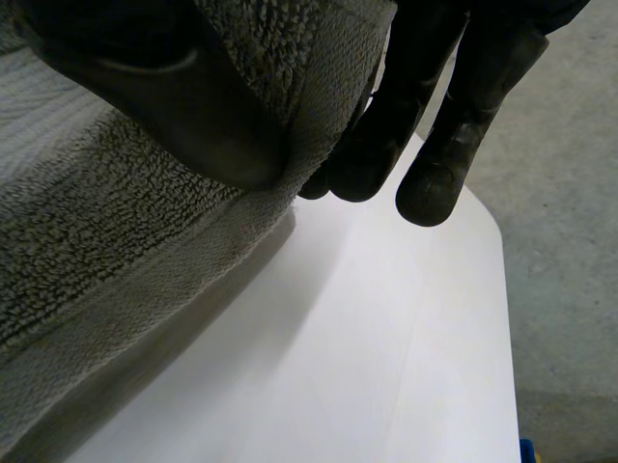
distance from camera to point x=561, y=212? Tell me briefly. Roughly 56.9 cm from the viewpoint.
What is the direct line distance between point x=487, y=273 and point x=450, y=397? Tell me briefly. Somewhere around 21.6 cm.
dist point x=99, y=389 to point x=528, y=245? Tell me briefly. Around 64.3 cm, point to point.
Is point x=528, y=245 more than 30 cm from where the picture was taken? yes
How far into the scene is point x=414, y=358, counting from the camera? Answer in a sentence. That's 27.0 cm.
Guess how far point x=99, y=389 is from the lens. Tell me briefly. Roughly 14.2 cm from the viewpoint.
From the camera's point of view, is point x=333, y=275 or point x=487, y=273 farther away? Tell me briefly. Looks like point x=487, y=273.
